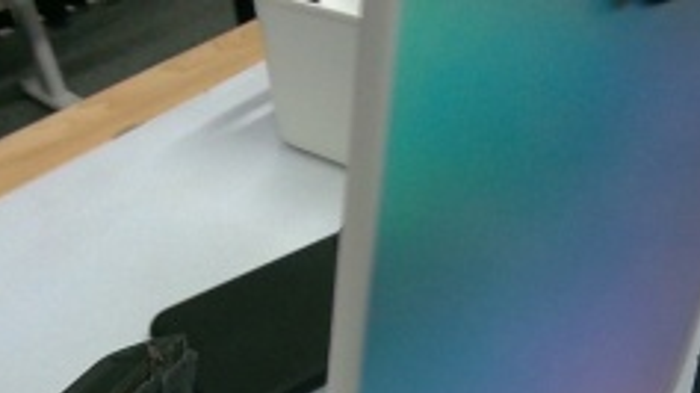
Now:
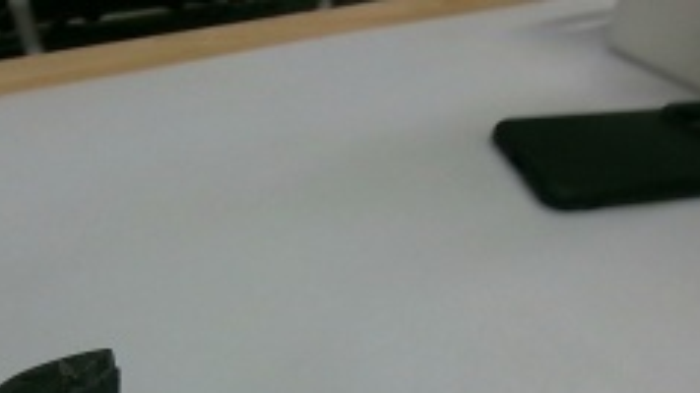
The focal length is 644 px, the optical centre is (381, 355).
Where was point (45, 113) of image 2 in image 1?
out of view
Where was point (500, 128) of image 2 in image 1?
[157, 323]
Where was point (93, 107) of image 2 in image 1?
out of view
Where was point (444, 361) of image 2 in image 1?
out of view
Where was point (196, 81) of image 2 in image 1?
out of view
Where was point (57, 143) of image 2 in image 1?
out of view
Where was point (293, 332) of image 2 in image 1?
out of view
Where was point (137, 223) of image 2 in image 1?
out of view
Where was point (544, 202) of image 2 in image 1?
out of view
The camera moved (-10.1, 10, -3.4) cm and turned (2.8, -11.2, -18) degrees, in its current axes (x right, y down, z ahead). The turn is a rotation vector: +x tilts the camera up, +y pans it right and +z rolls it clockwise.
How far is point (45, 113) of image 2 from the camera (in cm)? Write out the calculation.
Match in image 1: out of view, so can't triangulate
Estimated depth: about 33.1 cm
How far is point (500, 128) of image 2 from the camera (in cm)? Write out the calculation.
Match in image 1: (157, 323)
Lens distortion: small
Corrected for the turn = (157, 323) rotated by (-2.8, 11.2, 18) degrees = (304, 309)
Parallax in x = 304 - 500 = -196 px
Pixels from centre = 304 - 381 = -77 px
Depth = (focal length * move right - pixels from centre * move ahead) / parallax = (644 * (-10.1) - (-77) * (-3.4)) / (-196) = (-6504.4 - 261.8) / (-196) = -6766.2 / (-196) = 34.5 cm
